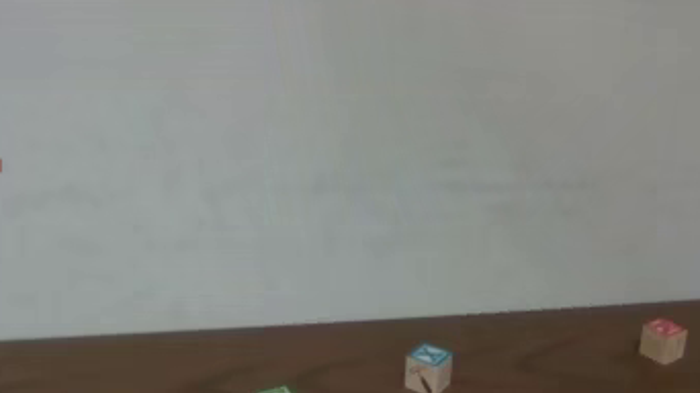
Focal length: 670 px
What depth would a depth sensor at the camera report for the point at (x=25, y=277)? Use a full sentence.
Along the camera's viewing axis, the point at (x=25, y=277) is 62.8 cm out.

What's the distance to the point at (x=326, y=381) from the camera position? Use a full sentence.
Along the camera's viewing axis, the point at (x=326, y=381) is 57.6 cm out.

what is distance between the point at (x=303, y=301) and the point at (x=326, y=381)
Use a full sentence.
As the crow flies, the point at (x=303, y=301) to the point at (x=326, y=381) is 11.3 cm.

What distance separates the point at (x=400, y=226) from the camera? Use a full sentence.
From the lens, the point at (x=400, y=226) is about 66.3 cm away.

